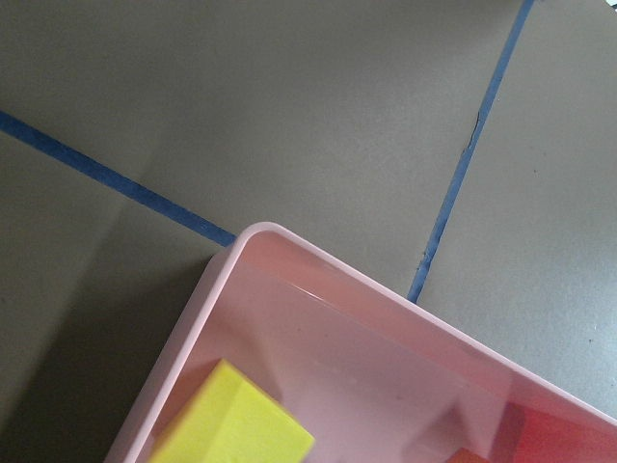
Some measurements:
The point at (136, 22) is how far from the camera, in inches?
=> The point at (136, 22) sits about 11.2 inches away.
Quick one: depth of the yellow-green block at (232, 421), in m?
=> Roughly 0.283 metres from the viewpoint.
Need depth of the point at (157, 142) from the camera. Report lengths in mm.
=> The camera is 284 millimetres from the point at (157, 142).
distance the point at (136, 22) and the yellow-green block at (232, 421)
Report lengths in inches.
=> approx 10.2 inches
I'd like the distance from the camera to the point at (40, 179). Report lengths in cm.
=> 25.7 centimetres.
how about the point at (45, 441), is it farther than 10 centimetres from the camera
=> yep
